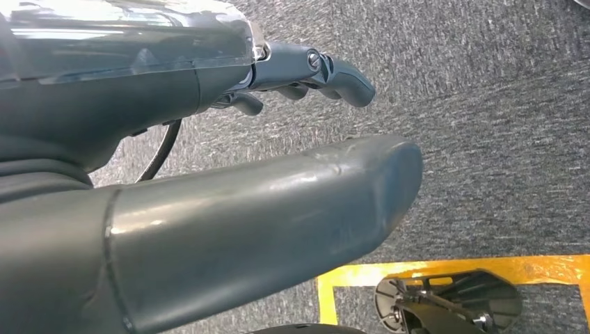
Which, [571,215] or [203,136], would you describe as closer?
[571,215]

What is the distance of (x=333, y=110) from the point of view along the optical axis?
2.355 feet

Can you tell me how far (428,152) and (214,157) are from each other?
593 mm

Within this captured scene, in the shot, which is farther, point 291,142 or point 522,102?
point 291,142

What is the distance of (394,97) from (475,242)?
327 mm

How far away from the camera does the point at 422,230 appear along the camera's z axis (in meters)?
0.601

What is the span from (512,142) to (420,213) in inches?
8.10

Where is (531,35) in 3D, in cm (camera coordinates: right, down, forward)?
(42.0, -23.8, 52.9)

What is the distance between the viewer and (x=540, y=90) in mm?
517

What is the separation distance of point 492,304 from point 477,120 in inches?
12.96

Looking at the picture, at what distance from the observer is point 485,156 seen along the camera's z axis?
0.553 meters

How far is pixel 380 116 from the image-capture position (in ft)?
2.162

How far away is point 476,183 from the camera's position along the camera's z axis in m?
0.557

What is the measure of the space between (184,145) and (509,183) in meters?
0.876

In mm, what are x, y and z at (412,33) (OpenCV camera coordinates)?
(251, -288, 635)

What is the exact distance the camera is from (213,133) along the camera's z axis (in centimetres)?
91.5

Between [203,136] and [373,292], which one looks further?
[203,136]

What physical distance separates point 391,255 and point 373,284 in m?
0.075

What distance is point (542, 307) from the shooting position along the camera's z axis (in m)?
0.498

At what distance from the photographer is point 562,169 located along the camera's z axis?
496 mm

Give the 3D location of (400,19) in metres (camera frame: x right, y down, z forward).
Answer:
(0.229, -0.326, 0.650)
